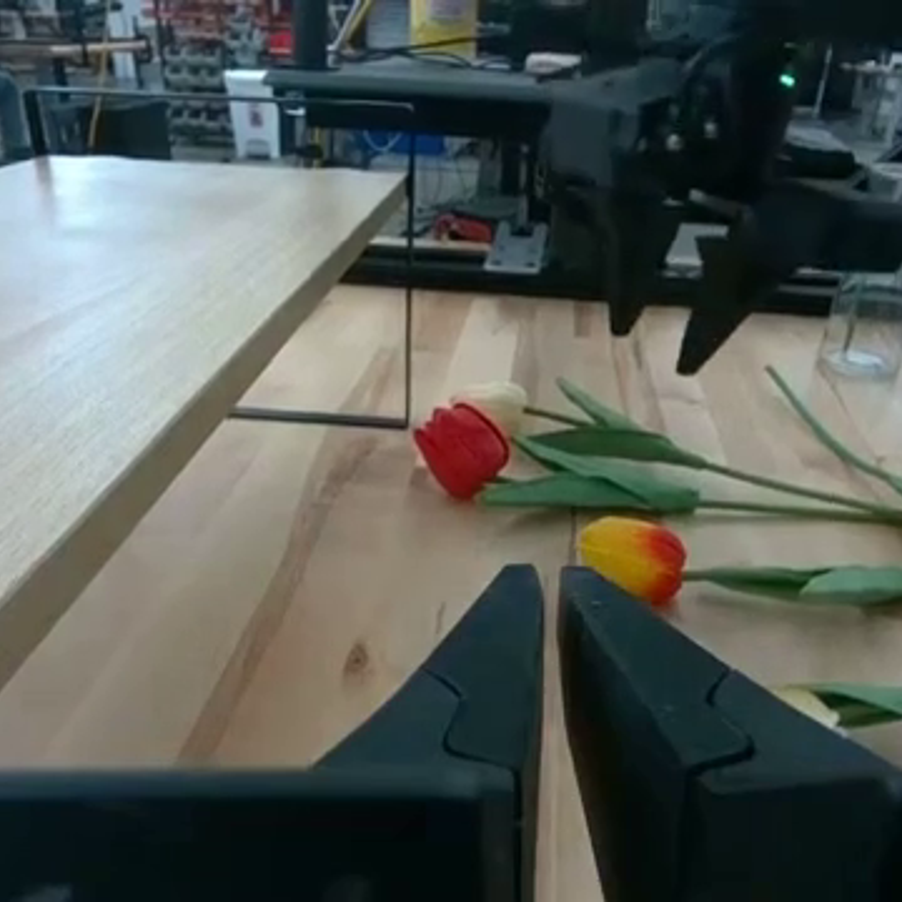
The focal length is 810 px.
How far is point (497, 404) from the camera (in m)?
0.47
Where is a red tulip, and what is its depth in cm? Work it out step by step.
Position in the image: (462, 442)
Edges: (432, 414), (490, 480)
Size in the image = √((490 - 432)² + (480 - 414)²) = 88 px
Physical size ≈ 4.5 cm
Distance from the camera = focal length × physical size / size in the image = 810 × 4.5 / 88 = 41.4 cm
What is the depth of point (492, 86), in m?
0.89
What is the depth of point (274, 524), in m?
0.38
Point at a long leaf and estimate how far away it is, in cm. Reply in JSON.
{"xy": [590, 404], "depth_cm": 49.2}
